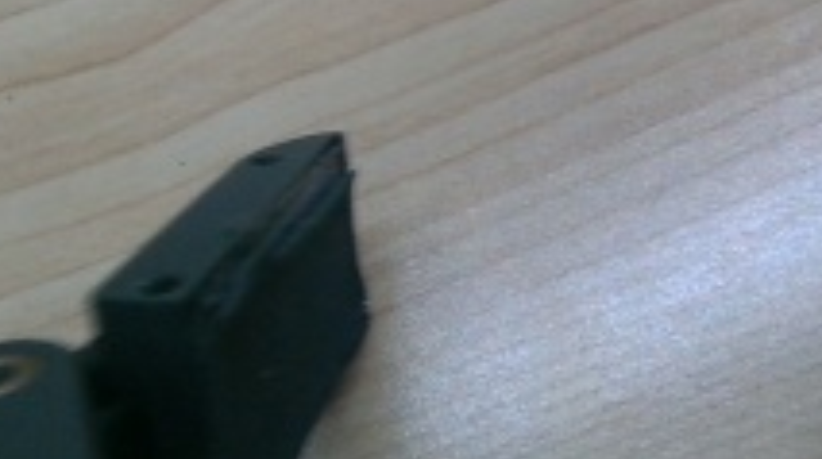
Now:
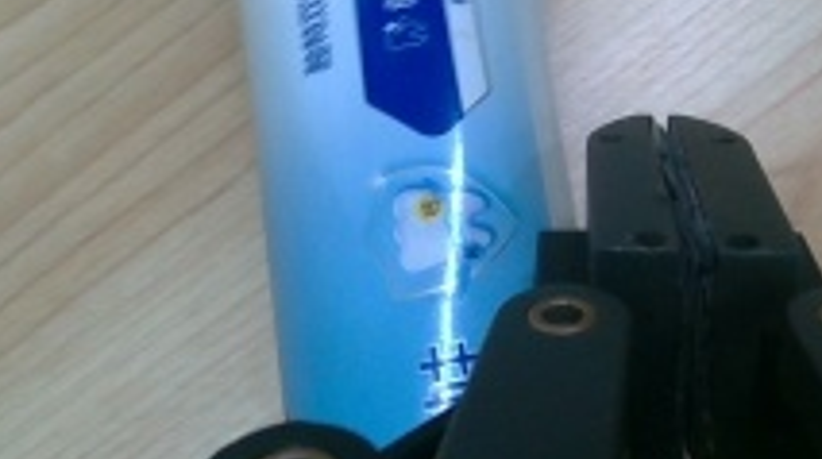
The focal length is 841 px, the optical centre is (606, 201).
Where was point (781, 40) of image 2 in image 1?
out of view
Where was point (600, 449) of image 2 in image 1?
on the gripper
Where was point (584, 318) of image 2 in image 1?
on the gripper
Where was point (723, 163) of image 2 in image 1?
on the gripper
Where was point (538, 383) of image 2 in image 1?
on the gripper
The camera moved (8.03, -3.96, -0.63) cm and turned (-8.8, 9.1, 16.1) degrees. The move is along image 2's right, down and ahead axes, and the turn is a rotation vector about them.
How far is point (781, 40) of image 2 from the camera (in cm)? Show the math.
Match in image 1: out of view, so can't triangulate
Depth by eye ≈ 14.1 cm
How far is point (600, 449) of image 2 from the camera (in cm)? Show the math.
Match in image 1: it moves with the camera, so can't triangulate
Depth by eye ≈ 6.0 cm
